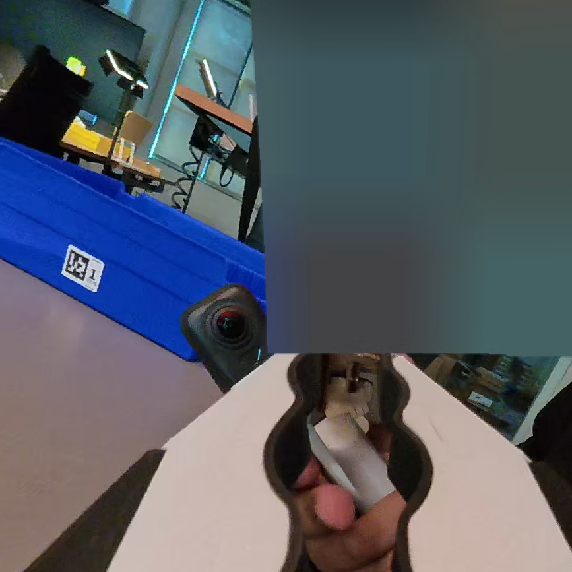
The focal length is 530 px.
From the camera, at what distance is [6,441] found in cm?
27.4

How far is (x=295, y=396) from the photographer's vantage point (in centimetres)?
10.9

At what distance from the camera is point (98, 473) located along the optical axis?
275 mm

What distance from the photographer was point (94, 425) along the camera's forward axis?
0.32 metres

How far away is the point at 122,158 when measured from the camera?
4.64 meters

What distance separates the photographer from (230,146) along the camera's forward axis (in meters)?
2.12

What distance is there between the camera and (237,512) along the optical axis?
7.9 cm
